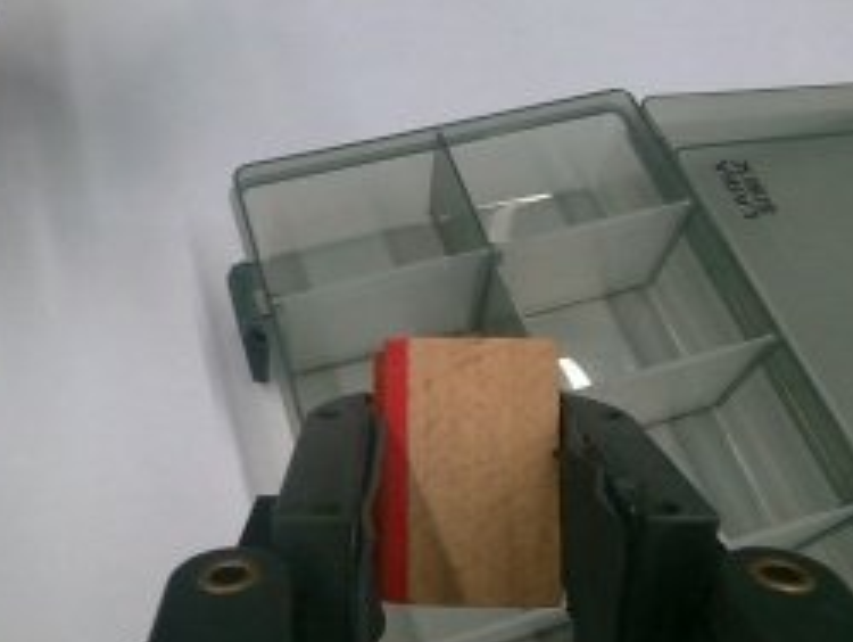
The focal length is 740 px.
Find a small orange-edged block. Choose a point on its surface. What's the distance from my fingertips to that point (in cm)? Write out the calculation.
Where the fingertips would meet: pixel (459, 463), depth: about 11.2 cm
Small orange-edged block: pixel (465, 391), depth: about 8.5 cm
Ahead = object depth - fingertip depth = 8.5 - 11.2 = -2.7 cm
Right of the fingertips: about -0.1 cm
Down from the fingertips: about -1.0 cm
Total distance = sqrt(ahead^2 + right^2 + down^2) = sqrt((-2.7)^2 + (-0.1)^2 + (-1.0)^2) = 2.9 cm
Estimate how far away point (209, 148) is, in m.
0.28
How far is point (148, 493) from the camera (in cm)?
21.8
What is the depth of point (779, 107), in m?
0.27
